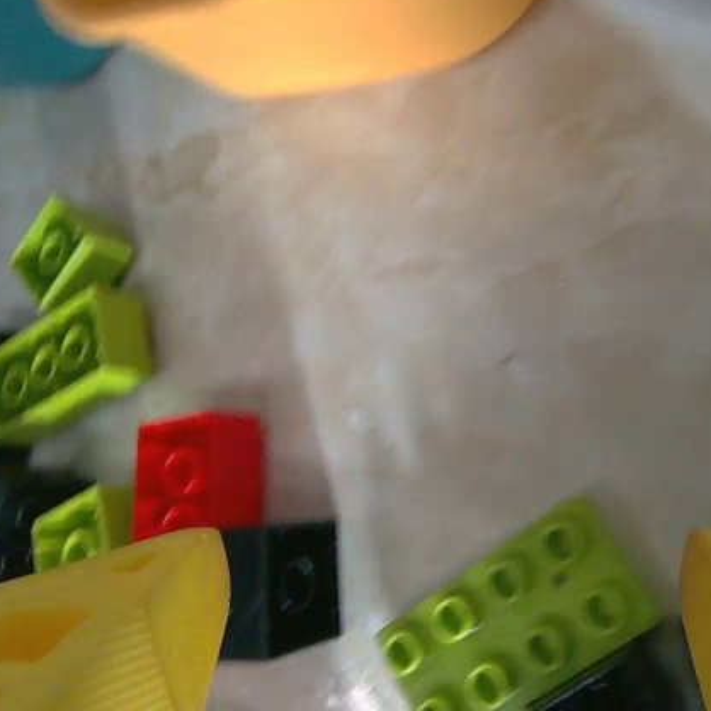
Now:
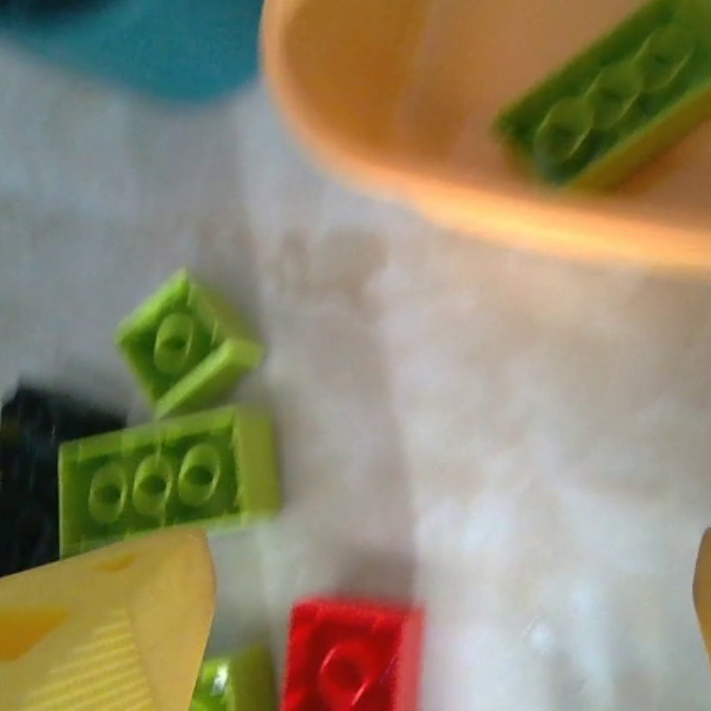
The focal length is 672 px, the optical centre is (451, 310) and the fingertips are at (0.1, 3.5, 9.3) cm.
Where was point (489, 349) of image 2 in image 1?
[297, 193]
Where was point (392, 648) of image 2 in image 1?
[208, 440]
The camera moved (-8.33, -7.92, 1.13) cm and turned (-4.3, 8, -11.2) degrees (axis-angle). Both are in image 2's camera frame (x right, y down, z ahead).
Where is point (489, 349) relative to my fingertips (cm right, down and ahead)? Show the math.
Match in image 1: (297, 193)
Lens distortion: small
Corrected for the turn = (297, 193) rotated by (4.3, -8, 11.2) degrees = (224, 95)
Parallax in x = 224 - 489 = -265 px
Pixels from centre = 224 - 451 = -227 px
Depth = (focal length × move right - pixels from centre × move ahead) / parallax = (672 × (-8.33) - (-227) × 1.13) / (-265) = (-5597.76 - (-256.51)) / (-265) = -5341.25 / (-265) = 20.2 cm
Right of the camera = (x - centre x) × depth / focal length = (489 - 451) × 20.2 / 672 = 1.1 cm
Down from the camera = (y - centre y) × depth / focal length = (349 - 310) × 20.2 / 672 = 1.2 cm
From the fingertips = (right, down, depth) - fingertips = (1.1, 1.2, 20.2) - (0.1, 3.5, 9.3) = (1.0, -2.3, 10.9) cm
Would closing now pinch that exact spot? no
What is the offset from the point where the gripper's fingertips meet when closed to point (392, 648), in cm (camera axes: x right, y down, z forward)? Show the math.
Match in image 1: (208, 440)
Lens distortion: small
Corrected for the turn = (208, 440) rotated by (4.3, -8, 11.2) degrees = (81, 334)
Parallax in y = 334 - 648 = -314 px
Pixels from centre = 334 - 310 = 24 px
Depth = (focal length × move down - pixels from centre × move ahead) / parallax = (672 × (-7.92) - 24 × 1.13) / (-314) = (-5322.24 - 27.12) / (-314) = -5349.36 / (-314) = 17.0 cm
Right of the camera = (x - centre x) × depth / focal length = (392 - 451) × 17.0 / 672 = -1.5 cm
Down from the camera = (y - centre y) × depth / focal length = (648 - 310) × 17.0 / 672 = 8.6 cm
From the fingertips = (right, down, depth) - fingertips = (-1.5, 8.6, 17.0) - (0.1, 3.5, 9.3) = (-1.6, 5.1, 7.7) cm
Would closing now pinch that exact spot? no
